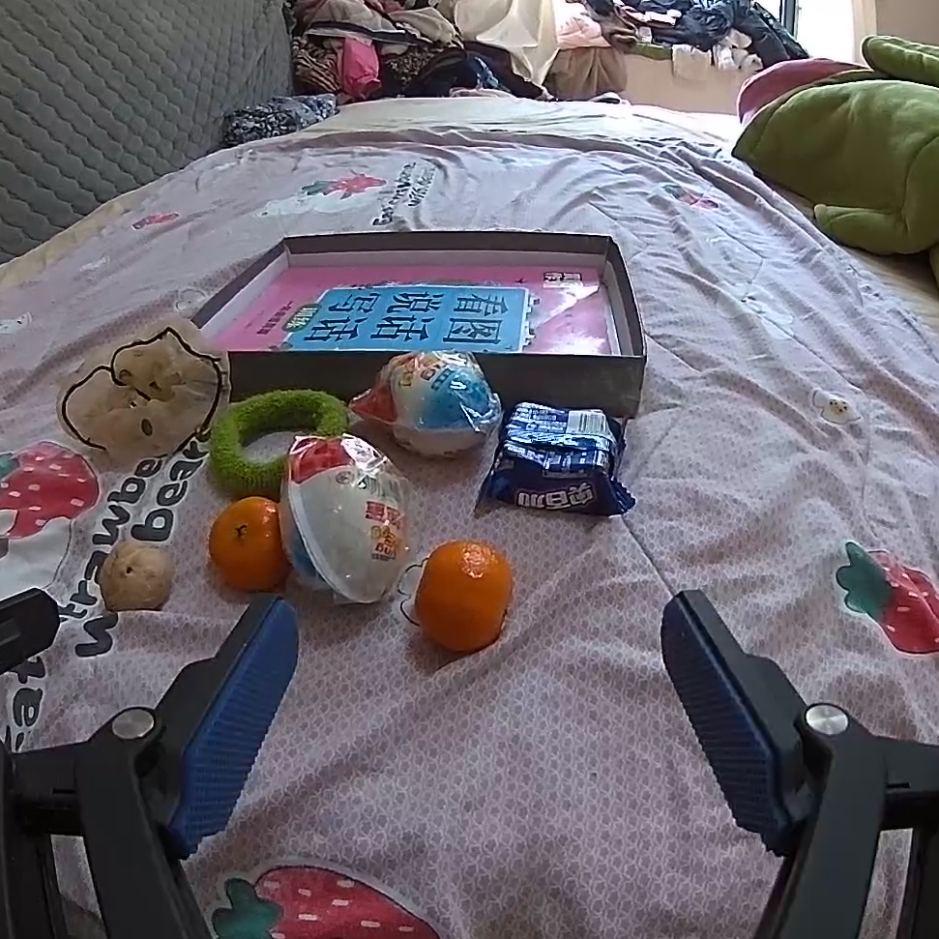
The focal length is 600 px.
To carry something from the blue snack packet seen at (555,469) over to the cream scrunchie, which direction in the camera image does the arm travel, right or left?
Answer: Left.
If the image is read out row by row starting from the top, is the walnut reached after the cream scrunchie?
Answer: Yes.
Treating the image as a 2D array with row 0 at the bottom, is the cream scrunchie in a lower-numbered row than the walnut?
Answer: No.
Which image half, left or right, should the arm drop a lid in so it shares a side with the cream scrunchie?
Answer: Left.
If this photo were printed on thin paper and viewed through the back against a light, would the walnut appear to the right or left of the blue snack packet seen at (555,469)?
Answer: Right.
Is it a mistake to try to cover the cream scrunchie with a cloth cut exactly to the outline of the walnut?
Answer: Yes.
